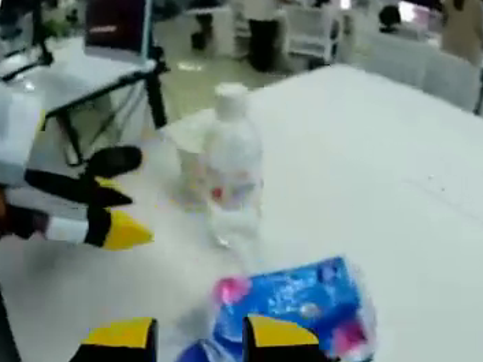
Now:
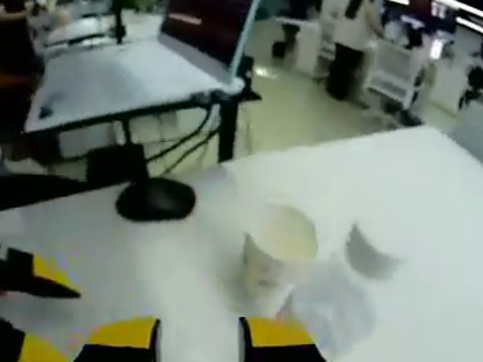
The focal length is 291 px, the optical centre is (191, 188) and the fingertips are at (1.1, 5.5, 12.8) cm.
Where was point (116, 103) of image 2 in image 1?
[67, 96]
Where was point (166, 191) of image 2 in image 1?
[117, 152]
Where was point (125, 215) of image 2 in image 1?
[92, 178]
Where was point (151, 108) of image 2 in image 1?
[90, 96]
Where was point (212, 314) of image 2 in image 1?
[173, 223]
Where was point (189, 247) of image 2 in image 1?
[145, 187]
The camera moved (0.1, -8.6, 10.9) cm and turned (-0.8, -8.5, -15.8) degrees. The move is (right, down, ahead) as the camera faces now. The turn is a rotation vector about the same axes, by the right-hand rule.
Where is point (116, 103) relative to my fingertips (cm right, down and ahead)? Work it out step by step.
In image 1: (67, 96)
Lens distortion: too large to triangulate
Depth by eye ≈ 30.1 cm
Right of the camera ≈ -8.2 cm
Down from the camera ≈ -9.4 cm
From the fingertips = (right, down, depth) - fingertips = (-8.2, -9.4, 30.1) - (1.1, 5.5, 12.8) = (-9.3, -14.9, 17.3) cm
Would closing now pinch that exact spot? no
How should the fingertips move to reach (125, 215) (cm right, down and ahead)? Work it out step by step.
In image 1: (92, 178)
Lens distortion: small
With the camera's turn undone = (92, 178) rotated by (0.8, 8.5, 15.8) degrees = (144, 155)
Disparity in y = 155 - 215 = -60 px
Pixels from centre = 155 - 188 = -33 px
Depth = (focal length · move down - pixels from centre · move ahead) / disparity = (291 · (-8.6) - (-33) · 10.9) / (-60) = (-2502.6 - (-359.7)) / (-60) = -2142.9 / (-60) = 35.7 cm
Right of the camera ≈ -8.3 cm
Down from the camera ≈ 3.4 cm
From the fingertips = (right, down, depth) - fingertips = (-8.3, 3.4, 35.7) - (1.1, 5.5, 12.8) = (-9.4, -2.1, 22.9) cm
Would closing now pinch that exact spot? no
